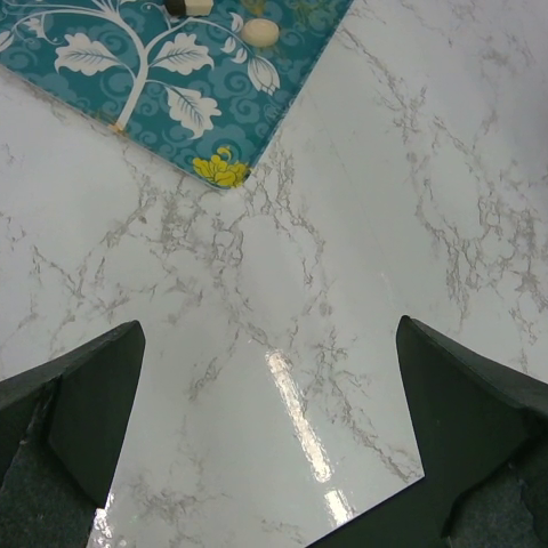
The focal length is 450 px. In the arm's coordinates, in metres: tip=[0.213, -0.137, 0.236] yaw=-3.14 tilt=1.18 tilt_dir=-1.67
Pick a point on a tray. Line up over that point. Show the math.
Tray: pixel (201, 97)
Spot straight below the gripper: (202, 376)
Offset right in the picture ≈ -0.013 m
Offset up in the picture ≈ 0.251 m
Picture right, in the arm's axes = (cos(yaw), sin(yaw)) = (cos(-3.14), sin(-3.14)) = (-1.000, -0.002)
Picture up, in the arm's axes = (-sin(yaw), cos(yaw)) = (0.002, -1.000)
Move = offset right * picture right + offset up * picture up = -0.013 * (-1.000, -0.002) + 0.251 * (0.002, -1.000) = (0.014, -0.251) m
New position = tip + move = (0.213, -0.137) + (0.014, -0.251) = (0.227, -0.388) m
Length of the move = sqrt(0.014^2 + (-0.251)^2) = 0.251 m
Lined up to begin with (within 0.02 m)? 0.251 >= 0.02, so no
